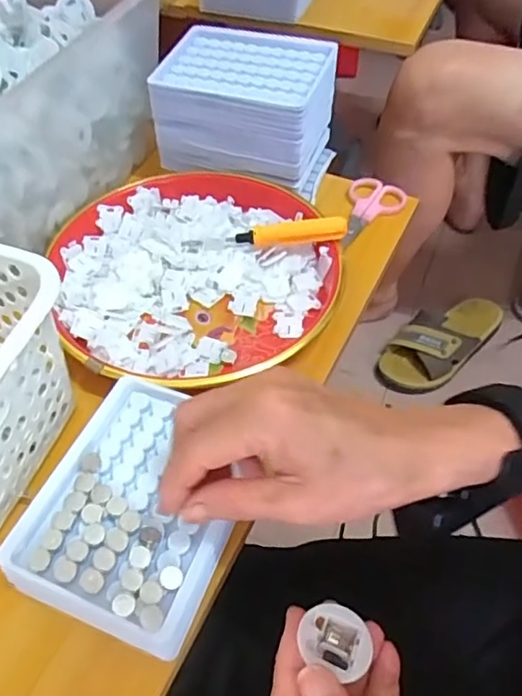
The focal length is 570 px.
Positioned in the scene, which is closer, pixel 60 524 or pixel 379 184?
pixel 60 524

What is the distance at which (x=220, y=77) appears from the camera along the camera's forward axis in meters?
0.472

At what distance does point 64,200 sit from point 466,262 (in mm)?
920

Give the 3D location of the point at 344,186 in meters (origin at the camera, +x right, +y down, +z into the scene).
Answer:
(0.076, -0.148, 0.542)

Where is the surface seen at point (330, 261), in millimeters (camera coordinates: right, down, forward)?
(52, -65, 439)

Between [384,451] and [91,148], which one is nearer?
[384,451]

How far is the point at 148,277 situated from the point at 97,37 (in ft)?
0.647

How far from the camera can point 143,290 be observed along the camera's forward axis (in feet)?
1.407

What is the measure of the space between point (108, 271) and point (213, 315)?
0.301 ft

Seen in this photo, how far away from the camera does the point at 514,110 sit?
0.715 meters

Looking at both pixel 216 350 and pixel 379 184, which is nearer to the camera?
pixel 216 350

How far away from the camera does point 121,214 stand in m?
0.479

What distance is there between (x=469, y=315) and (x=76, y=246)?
0.800m

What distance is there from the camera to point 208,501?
0.846 ft

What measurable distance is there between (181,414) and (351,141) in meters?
1.105

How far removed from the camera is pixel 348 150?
1.265 metres

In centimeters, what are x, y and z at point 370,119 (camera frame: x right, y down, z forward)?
(26.7, -55.8, 145.9)

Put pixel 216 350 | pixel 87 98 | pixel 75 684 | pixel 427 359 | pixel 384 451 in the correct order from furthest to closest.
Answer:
pixel 427 359 → pixel 87 98 → pixel 216 350 → pixel 75 684 → pixel 384 451

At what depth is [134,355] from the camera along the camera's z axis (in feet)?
1.278

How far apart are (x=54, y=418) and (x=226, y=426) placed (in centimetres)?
15.4

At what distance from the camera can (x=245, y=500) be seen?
0.252 m

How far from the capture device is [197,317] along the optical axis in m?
0.429

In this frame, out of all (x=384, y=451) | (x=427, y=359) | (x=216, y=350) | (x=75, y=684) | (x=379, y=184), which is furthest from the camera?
(x=427, y=359)
